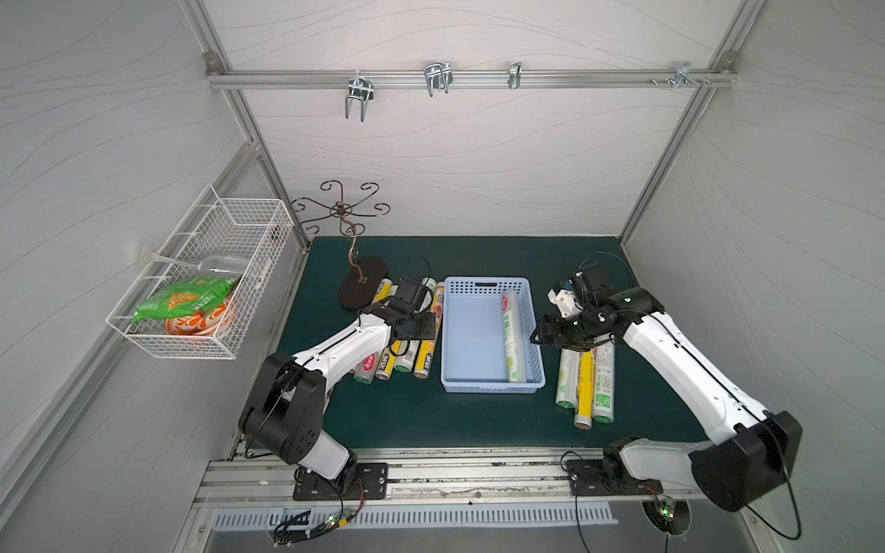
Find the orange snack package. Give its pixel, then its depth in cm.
(203, 322), 63.5 cm
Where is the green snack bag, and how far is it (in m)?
(203, 293), 0.561 m
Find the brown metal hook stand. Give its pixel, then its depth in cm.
(342, 211), 85.8 cm
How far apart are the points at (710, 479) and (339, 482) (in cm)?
60.7
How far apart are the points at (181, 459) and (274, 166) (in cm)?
77.0
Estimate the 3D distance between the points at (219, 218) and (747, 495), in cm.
103.6
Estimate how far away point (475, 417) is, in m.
0.863
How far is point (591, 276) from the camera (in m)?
0.619
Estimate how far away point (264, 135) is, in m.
0.949
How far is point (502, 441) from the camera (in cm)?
79.7
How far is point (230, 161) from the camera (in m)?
0.863
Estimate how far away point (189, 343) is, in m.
0.562
